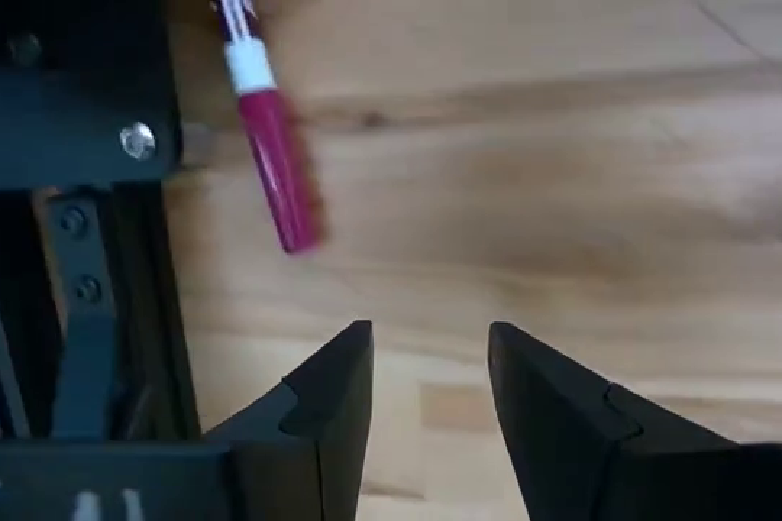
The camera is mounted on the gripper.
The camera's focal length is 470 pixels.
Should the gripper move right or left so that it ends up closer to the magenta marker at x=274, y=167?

left

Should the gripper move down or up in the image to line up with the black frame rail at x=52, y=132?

up

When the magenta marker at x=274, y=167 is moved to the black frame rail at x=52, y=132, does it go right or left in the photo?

left

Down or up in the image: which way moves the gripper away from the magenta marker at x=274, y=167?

down

